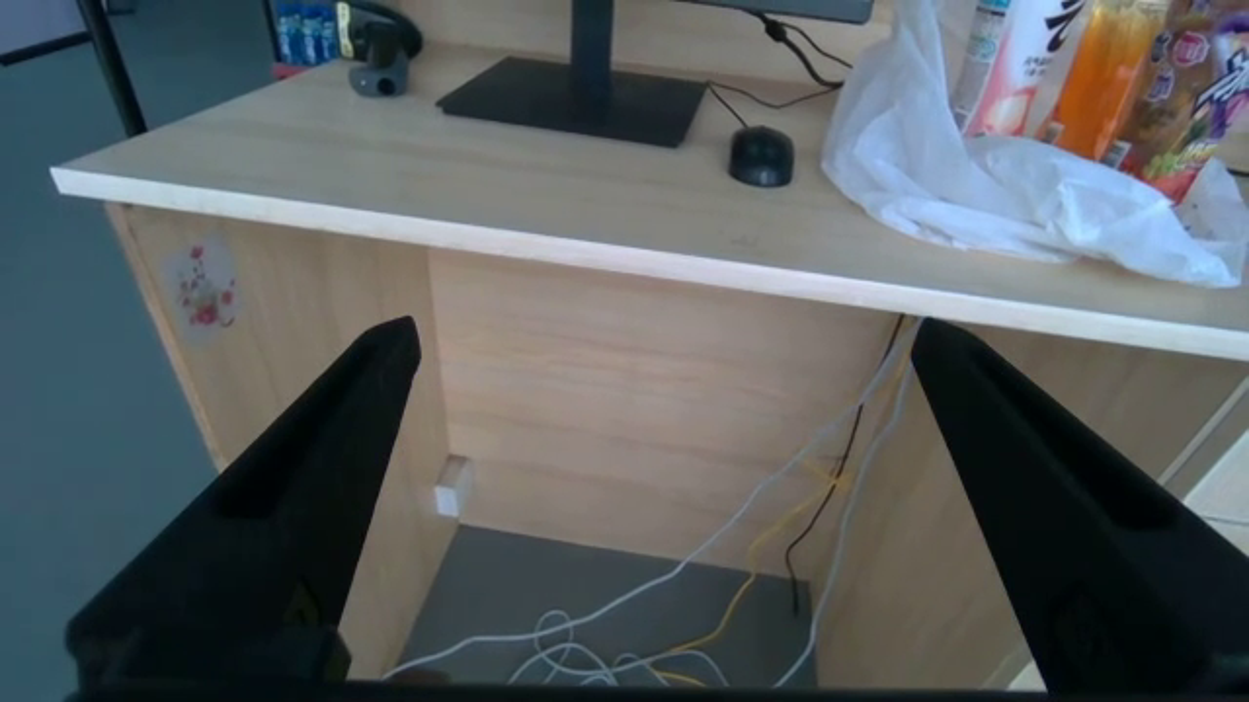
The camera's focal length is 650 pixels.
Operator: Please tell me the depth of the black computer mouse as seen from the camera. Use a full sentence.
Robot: The black computer mouse has a depth from the camera of 511 millimeters.
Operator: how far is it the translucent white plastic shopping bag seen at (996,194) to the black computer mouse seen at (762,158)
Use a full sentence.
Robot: As the crow flies, the translucent white plastic shopping bag seen at (996,194) to the black computer mouse seen at (762,158) is 169 millimeters.
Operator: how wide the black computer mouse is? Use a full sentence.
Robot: A grasp on the black computer mouse requires a jaw opening of about 50 millimeters.
